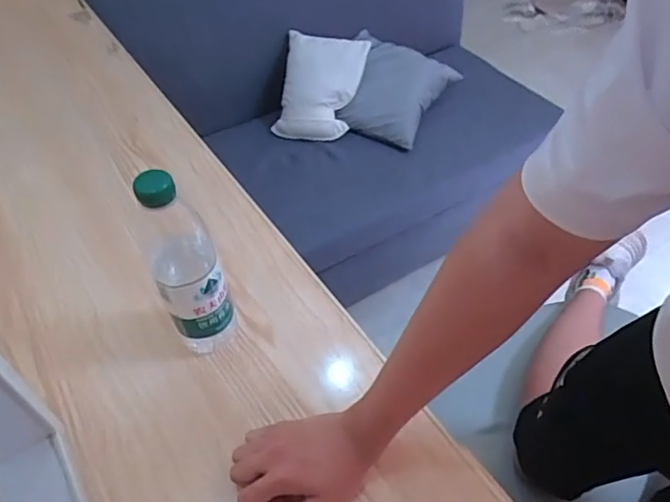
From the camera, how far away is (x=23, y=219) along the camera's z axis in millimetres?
767

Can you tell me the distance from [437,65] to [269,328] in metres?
0.986

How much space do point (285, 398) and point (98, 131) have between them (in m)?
0.518

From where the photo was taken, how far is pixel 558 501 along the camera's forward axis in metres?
0.758

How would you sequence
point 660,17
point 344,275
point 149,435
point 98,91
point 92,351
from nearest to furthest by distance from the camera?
1. point 660,17
2. point 149,435
3. point 92,351
4. point 98,91
5. point 344,275

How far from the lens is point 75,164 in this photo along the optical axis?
817 mm

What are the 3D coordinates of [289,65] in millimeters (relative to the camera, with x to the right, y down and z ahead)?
(-108, -443, 1319)

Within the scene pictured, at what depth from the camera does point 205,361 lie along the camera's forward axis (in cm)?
59.7

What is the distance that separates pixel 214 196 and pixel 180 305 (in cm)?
24.7

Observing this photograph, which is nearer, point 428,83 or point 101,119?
point 101,119

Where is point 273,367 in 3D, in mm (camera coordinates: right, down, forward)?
(-66, 125, 596)

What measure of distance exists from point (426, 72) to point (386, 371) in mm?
1047

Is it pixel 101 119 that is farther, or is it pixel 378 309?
pixel 378 309

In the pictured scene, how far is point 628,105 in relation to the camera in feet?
0.866

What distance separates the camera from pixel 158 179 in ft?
1.499

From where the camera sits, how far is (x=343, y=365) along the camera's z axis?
0.590 meters

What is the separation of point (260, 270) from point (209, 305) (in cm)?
13.6

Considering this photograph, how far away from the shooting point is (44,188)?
2.623ft

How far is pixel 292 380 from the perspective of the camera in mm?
586

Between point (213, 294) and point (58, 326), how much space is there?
215mm

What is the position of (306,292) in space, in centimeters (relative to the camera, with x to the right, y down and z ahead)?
(-3.4, 4.9, 65.8)

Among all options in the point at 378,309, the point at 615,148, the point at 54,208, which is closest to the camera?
the point at 615,148
